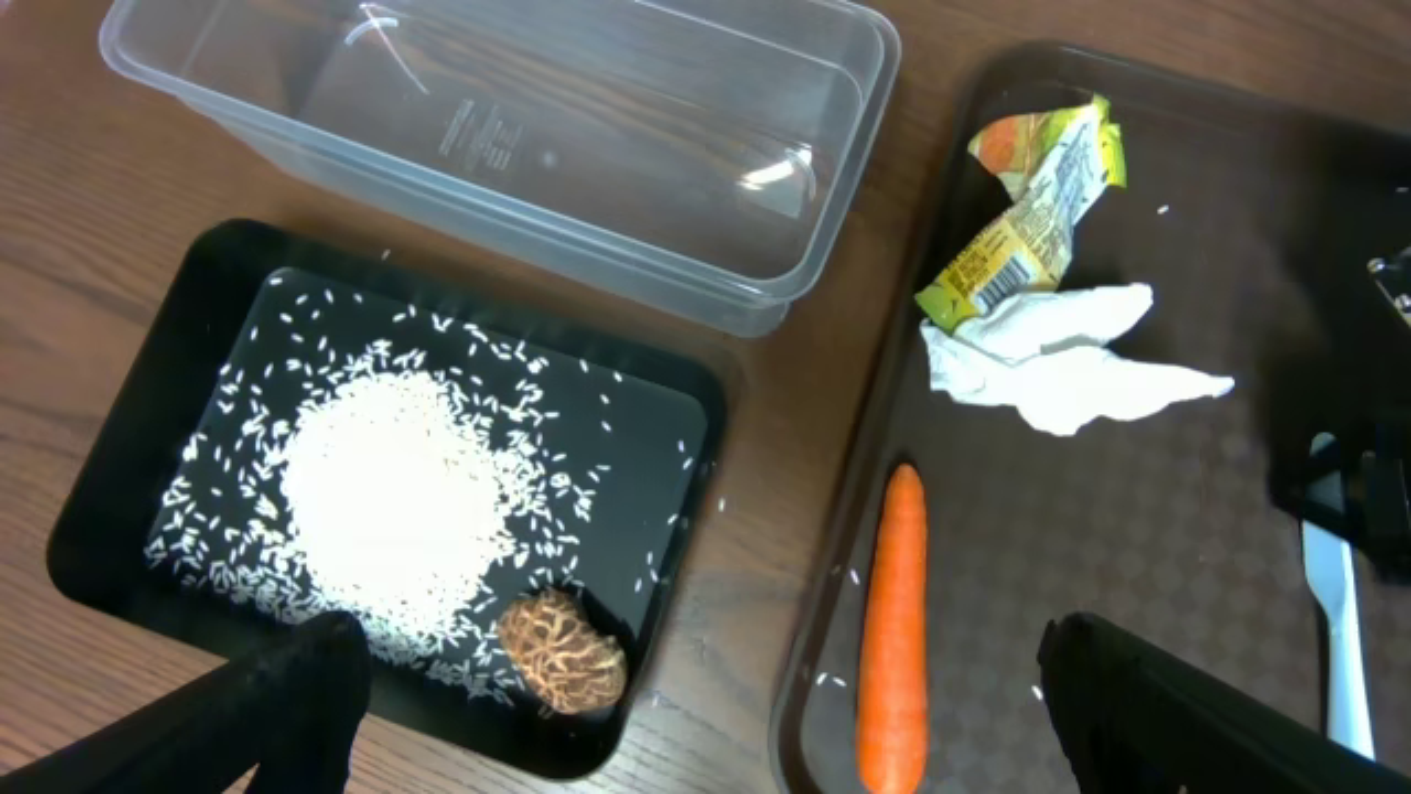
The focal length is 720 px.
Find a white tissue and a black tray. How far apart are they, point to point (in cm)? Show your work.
White tissue: at (1026, 360), depth: about 32.6 cm
Black tray: at (1114, 521), depth: about 33.8 cm
Difference in the image plane: about 8.9 cm
Depth difference = 33.8 - 32.6 = 1.2 cm
Distance = sqrt(difference in the image plane^2 + depth difference^2) = sqrt(8.9^2 + 1.2^2) = 9.0 cm
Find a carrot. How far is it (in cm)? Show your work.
Position in the image: (894, 735)
Opposite edges: (865, 628), (924, 628)
Size in the image = 924 - 865 = 59 px
Physical size: about 2.6 cm
Distance = focal length * physical size / size in the image = 720 * 2.6 / 59 = 31.7 cm
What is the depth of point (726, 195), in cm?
37.5
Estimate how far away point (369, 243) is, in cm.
38.0
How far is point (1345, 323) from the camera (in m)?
0.35
